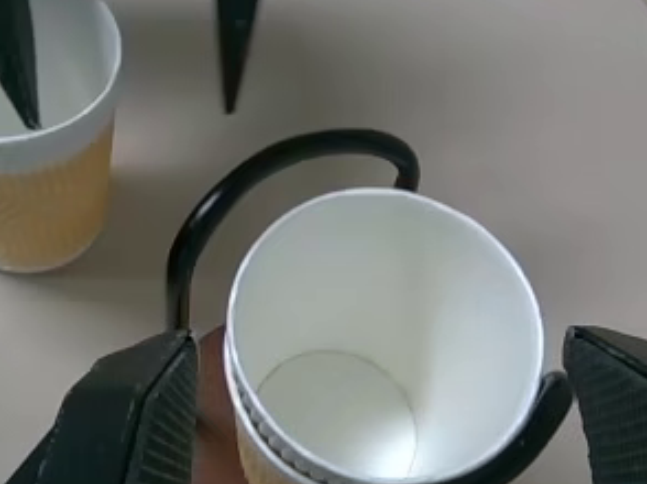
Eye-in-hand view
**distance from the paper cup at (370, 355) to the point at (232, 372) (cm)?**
10.1cm

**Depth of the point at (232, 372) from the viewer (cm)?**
21.2cm

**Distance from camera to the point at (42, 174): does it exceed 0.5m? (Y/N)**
N

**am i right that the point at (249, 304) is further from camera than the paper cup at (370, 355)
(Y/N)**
N

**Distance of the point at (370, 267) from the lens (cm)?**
25.1cm

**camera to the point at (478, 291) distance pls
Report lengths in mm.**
233mm

